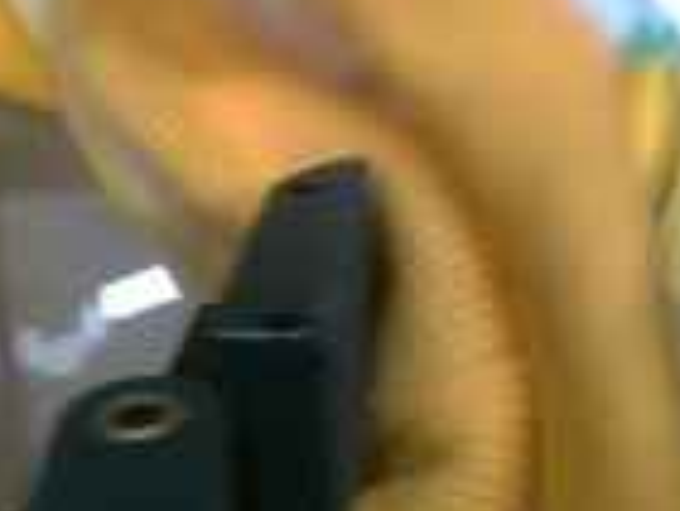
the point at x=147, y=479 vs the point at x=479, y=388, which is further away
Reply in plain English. The point at x=479, y=388 is the more distant one.
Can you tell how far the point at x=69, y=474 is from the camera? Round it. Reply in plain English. 7 centimetres or so.
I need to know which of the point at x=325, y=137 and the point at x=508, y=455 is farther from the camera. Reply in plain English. The point at x=325, y=137 is deeper.
